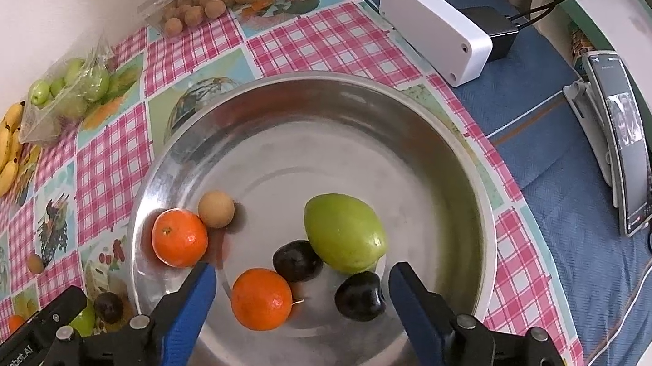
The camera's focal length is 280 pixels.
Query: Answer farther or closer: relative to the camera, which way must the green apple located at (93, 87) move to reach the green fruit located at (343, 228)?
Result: Closer
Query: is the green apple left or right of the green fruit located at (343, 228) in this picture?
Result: Left
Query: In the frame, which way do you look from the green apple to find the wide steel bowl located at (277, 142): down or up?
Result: Down
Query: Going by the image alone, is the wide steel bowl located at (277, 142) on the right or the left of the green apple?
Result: Right
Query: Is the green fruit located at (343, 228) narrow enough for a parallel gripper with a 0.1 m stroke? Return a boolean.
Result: True
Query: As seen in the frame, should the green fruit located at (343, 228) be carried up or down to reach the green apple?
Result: Up
